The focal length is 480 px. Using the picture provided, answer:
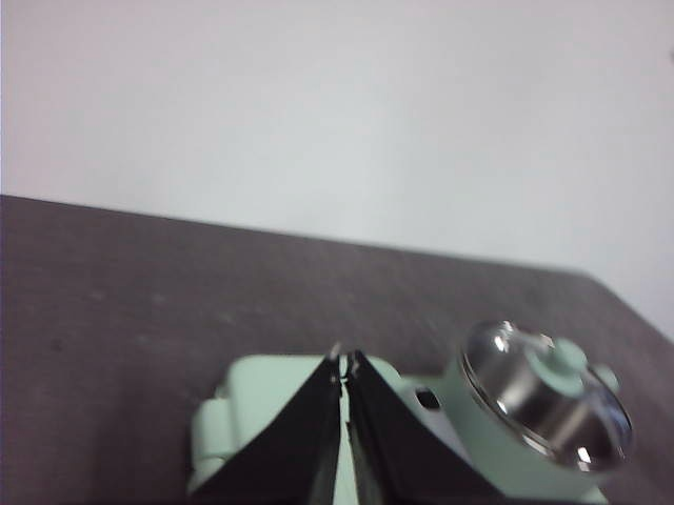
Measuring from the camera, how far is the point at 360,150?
2.504 feet

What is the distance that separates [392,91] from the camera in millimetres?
724

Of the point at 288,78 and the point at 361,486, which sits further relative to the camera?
the point at 288,78

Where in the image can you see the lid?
(544,395)

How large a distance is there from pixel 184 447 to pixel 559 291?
80.1 centimetres

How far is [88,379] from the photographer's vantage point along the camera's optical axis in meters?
0.441

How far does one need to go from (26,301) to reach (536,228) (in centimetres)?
88.1

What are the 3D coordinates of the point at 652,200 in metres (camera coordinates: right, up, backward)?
(0.669, 0.115, -1.047)

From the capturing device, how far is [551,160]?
0.896m

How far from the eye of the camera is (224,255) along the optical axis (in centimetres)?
68.4

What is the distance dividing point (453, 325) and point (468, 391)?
1.104 feet

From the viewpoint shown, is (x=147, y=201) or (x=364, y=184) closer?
(x=147, y=201)

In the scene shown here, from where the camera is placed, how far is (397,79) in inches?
28.24

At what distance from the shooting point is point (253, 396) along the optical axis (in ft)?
1.237

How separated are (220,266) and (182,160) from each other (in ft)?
0.541

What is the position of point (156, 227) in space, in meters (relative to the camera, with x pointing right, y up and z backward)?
(-0.268, 0.036, -0.682)

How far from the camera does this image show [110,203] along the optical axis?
27.00 inches

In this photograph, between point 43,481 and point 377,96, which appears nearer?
point 43,481
